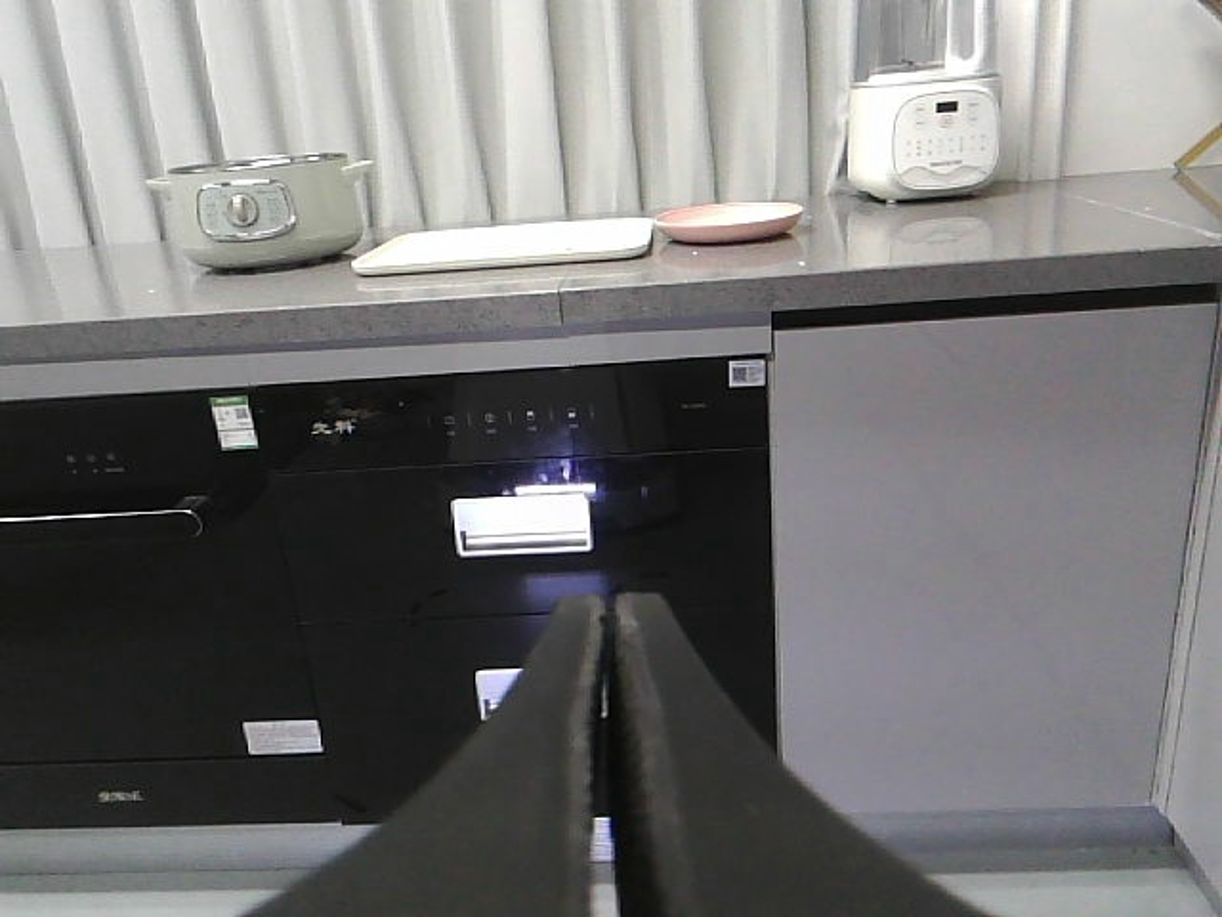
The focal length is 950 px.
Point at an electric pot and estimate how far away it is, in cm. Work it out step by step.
Location: (260, 211)
Opposite edges: (171, 221), (357, 201)
Span in pixels = √((357 − 171)² + (221 − 201)²) = 187 px
True span ≈ 24.3 cm
Depth = focal length × true span / span in pixels = 950 × 24.3 / 187 = 123.4 cm
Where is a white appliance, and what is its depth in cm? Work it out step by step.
Location: (927, 86)
Opposite edges: (850, 101), (999, 101)
Span in pixels = 999 − 850 = 149 px
True span ≈ 20.3 cm
Depth = focal length × true span / span in pixels = 950 × 20.3 / 149 = 129.4 cm
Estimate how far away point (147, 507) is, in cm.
114.4
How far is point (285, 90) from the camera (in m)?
1.608
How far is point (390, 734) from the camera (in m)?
1.267
